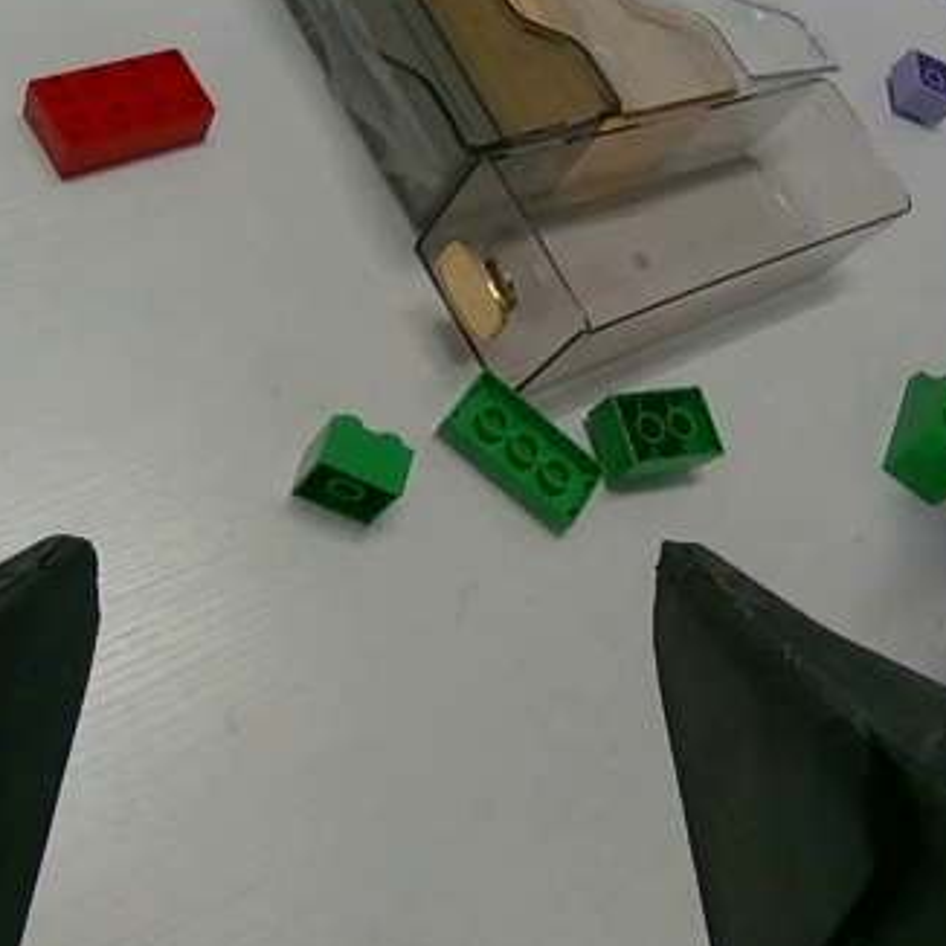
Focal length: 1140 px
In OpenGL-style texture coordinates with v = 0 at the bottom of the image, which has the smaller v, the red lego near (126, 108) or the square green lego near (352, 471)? The square green lego
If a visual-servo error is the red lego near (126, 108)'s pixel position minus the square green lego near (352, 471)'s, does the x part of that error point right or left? Left
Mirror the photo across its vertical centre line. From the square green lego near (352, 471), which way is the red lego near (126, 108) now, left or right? Right
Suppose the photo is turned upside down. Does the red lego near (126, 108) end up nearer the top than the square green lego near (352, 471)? No
